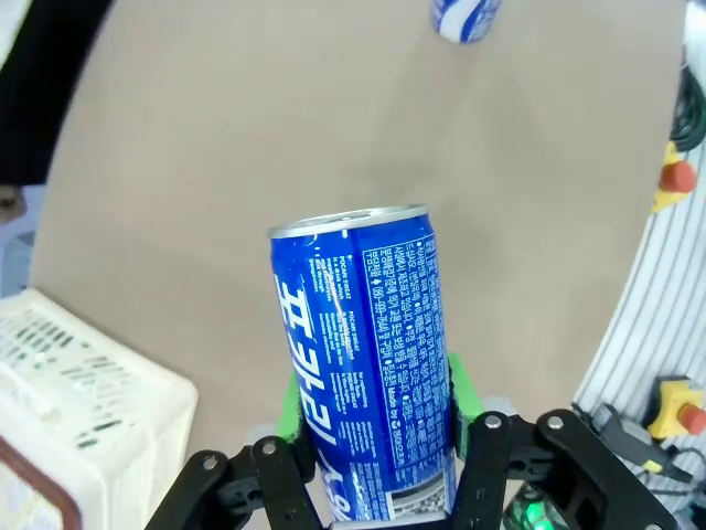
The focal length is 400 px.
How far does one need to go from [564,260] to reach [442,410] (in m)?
0.26

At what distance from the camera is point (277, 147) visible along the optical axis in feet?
1.07

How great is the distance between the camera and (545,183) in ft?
1.02

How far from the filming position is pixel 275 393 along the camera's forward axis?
354 mm

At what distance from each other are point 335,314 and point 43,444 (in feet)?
0.78

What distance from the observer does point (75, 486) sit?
0.17 metres

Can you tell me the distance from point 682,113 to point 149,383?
2.308 feet

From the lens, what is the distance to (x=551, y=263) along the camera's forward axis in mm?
320

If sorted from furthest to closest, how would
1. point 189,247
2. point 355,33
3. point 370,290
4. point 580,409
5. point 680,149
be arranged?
point 580,409 > point 680,149 > point 189,247 > point 355,33 > point 370,290

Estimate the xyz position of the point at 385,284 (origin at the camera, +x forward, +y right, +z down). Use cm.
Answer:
(9.9, 0.8, 0.3)

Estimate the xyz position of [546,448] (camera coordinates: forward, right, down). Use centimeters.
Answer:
(9.1, 5.1, 4.7)

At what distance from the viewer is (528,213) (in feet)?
1.04

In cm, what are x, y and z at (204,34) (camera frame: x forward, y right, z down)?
(31.5, -14.2, -22.5)

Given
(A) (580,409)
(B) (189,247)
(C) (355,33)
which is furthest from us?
(A) (580,409)

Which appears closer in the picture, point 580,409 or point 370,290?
point 370,290

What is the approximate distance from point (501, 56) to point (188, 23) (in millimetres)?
296

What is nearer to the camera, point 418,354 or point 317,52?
point 418,354

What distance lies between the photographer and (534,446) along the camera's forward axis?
0.306ft

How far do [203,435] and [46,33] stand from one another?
19.23 inches

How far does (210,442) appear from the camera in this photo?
0.37m

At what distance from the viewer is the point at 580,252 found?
0.32 m

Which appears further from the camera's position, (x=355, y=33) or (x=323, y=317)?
(x=355, y=33)

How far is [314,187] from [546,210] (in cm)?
19.9
